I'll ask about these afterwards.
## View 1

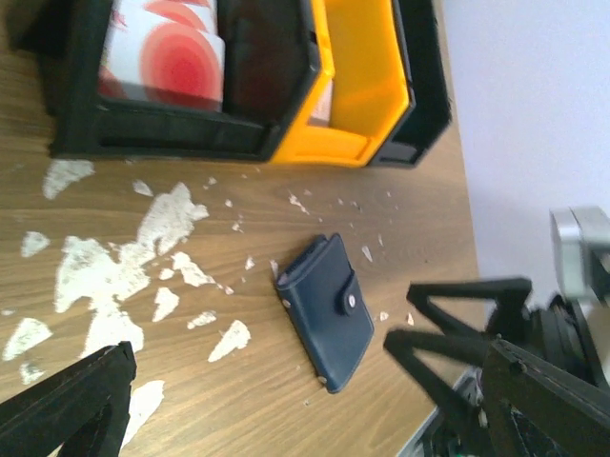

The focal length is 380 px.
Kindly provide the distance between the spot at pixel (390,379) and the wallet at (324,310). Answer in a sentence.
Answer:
I'd say 15.7 cm.
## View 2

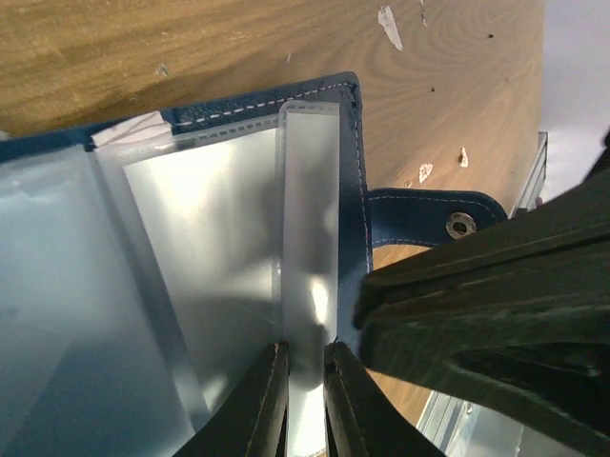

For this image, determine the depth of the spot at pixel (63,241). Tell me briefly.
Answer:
Approximately 6.0 cm.
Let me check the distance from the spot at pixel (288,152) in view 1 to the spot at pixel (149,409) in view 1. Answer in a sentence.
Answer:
My estimate is 16.2 cm.
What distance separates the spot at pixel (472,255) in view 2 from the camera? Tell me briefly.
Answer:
About 6.3 cm from the camera.
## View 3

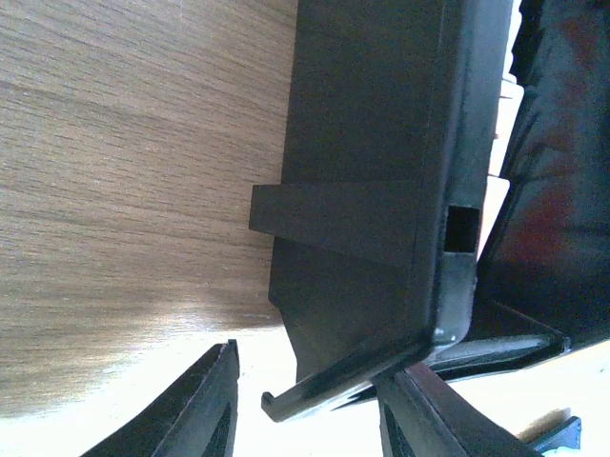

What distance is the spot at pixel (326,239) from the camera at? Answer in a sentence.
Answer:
The camera is 8.0 cm from the spot at pixel (326,239).
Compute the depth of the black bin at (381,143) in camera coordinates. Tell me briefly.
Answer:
Around 7.2 cm.
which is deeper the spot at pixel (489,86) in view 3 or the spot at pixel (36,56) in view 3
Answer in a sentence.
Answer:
The farther one is the spot at pixel (36,56) in view 3.
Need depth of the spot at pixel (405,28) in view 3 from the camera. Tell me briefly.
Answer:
About 6.9 cm from the camera.
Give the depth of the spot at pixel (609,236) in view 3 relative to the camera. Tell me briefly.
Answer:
Roughly 13.1 cm.
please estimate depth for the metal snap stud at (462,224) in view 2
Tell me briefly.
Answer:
11.0 cm.
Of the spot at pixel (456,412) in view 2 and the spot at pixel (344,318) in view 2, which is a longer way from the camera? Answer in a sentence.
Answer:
It would be the spot at pixel (456,412) in view 2.
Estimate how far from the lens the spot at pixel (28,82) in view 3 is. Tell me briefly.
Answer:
9.1 cm.
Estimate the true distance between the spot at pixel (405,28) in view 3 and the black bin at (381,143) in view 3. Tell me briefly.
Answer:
Looks like 2.1 cm.
